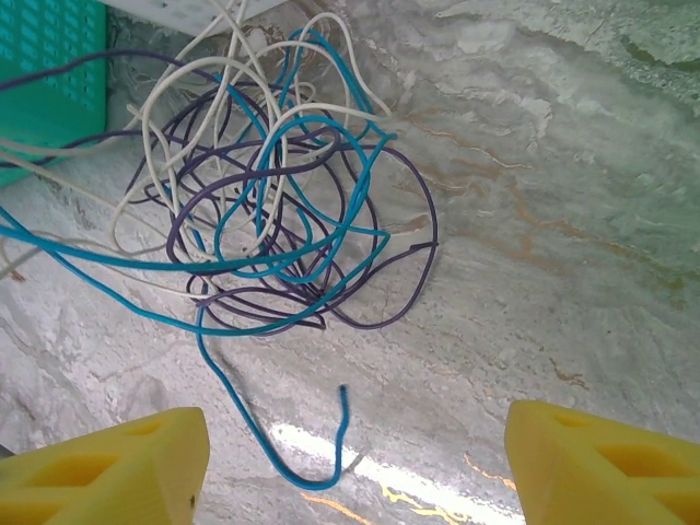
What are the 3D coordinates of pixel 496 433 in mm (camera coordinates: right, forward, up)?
(57, 167, -67)

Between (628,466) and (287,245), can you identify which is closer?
(628,466)

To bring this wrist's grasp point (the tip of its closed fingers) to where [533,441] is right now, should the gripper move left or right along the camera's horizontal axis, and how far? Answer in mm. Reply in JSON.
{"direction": "right", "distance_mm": 34}

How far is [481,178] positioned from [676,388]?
104 mm

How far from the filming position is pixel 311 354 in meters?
0.206

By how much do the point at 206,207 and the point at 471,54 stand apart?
0.162 meters

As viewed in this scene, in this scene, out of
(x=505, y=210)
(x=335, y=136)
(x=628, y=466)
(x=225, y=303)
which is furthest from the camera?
(x=225, y=303)

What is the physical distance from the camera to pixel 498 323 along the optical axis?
0.565 feet

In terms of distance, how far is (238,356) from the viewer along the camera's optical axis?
0.223 meters

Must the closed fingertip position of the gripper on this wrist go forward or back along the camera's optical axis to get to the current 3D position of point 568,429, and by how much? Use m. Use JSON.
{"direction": "back", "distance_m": 0.017}

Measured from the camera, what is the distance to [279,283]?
21.6 centimetres

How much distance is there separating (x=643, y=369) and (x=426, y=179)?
0.111 metres

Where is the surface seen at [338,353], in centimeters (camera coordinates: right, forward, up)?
(-0.6, 20.0, -4.2)

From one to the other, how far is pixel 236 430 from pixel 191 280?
8.6cm

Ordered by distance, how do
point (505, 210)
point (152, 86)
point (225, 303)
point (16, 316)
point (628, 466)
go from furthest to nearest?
point (16, 316), point (152, 86), point (225, 303), point (505, 210), point (628, 466)

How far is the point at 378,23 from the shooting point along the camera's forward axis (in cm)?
21.5

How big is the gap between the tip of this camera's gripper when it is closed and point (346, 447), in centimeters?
11.0

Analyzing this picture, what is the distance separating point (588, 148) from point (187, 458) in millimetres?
172

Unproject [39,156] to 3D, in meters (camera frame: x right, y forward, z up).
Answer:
(-0.223, 0.303, 0.076)

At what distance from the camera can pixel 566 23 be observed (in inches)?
6.93

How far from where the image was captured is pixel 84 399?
270 mm

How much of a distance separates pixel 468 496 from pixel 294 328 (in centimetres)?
10.5

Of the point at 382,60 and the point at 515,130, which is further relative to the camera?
the point at 382,60

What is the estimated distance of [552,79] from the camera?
6.91 inches

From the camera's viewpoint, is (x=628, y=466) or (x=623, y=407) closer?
(x=628, y=466)

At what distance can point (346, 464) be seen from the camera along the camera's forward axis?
0.627 ft

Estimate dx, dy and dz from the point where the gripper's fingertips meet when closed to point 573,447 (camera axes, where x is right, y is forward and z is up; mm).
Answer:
(35, -24, 5)
